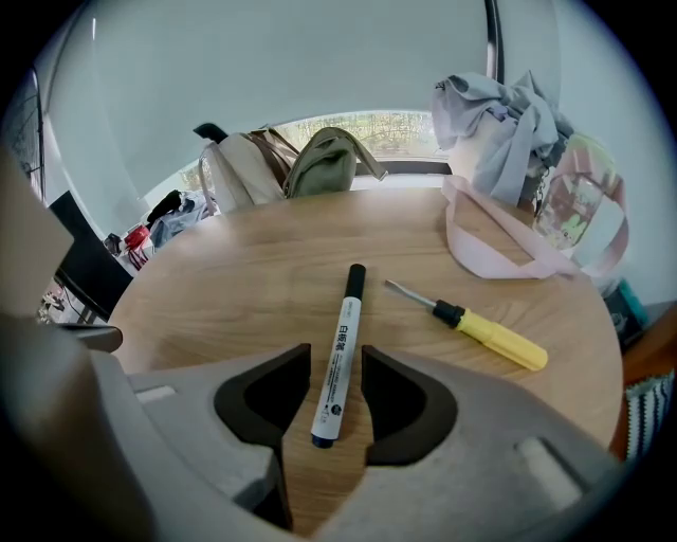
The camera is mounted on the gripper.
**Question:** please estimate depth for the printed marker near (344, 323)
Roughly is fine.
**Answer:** 12 cm

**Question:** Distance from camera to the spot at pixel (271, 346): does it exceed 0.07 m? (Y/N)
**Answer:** Y

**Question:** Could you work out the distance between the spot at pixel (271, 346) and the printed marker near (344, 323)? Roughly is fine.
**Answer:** 7 cm

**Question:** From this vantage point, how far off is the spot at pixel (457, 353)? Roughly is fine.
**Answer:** 10 cm

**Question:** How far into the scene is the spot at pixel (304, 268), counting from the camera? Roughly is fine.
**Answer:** 18 cm

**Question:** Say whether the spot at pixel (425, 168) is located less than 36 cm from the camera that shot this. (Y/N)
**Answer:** N

